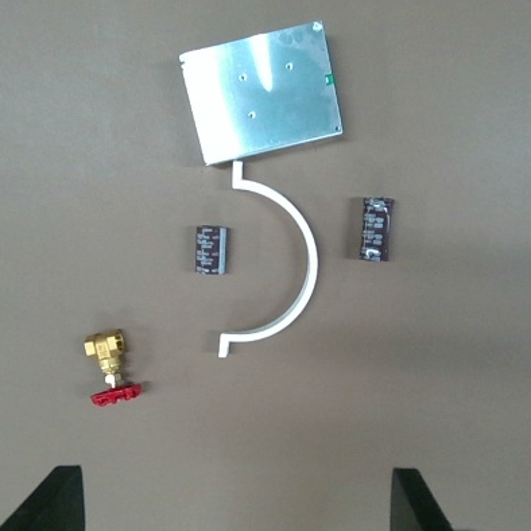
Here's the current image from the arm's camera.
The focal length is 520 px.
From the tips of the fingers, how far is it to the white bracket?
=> 14.8 in
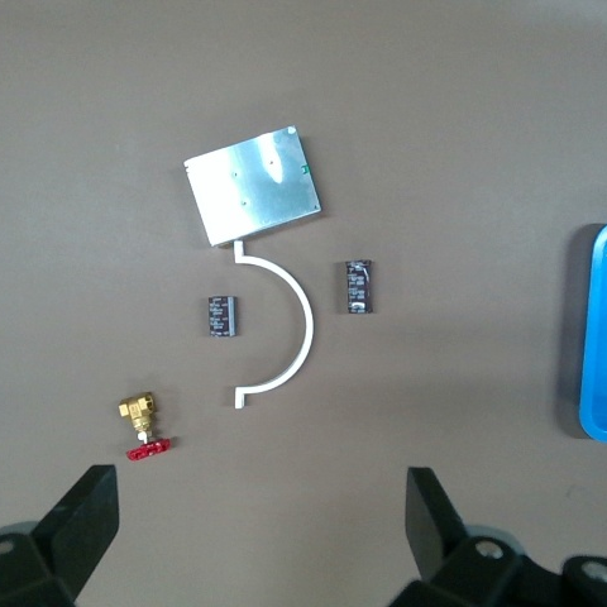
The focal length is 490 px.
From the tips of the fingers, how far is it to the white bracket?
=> 16.6 in
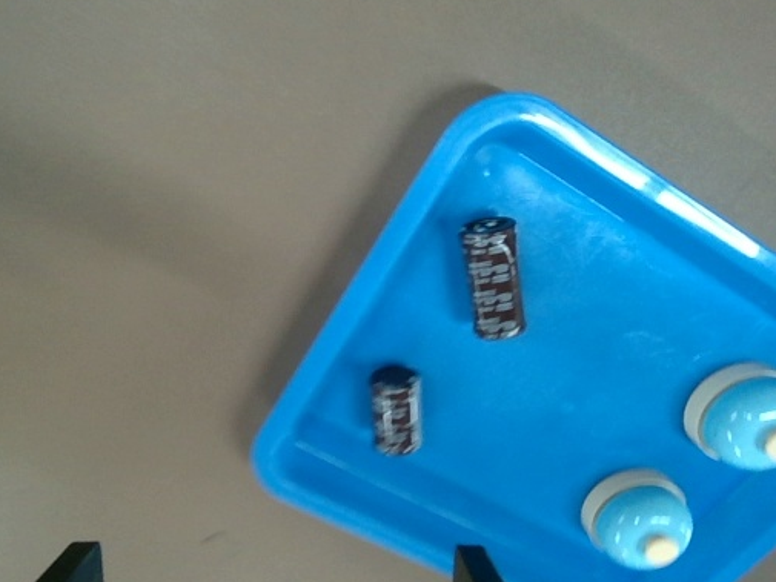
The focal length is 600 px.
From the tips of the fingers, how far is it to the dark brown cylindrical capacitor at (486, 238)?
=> 8.1 in
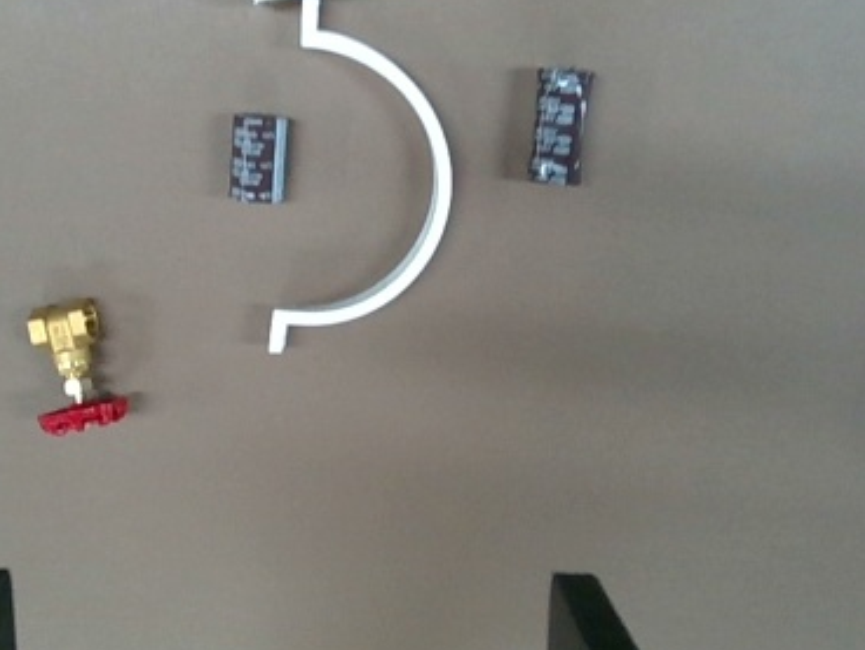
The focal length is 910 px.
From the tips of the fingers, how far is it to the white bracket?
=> 14.3 in
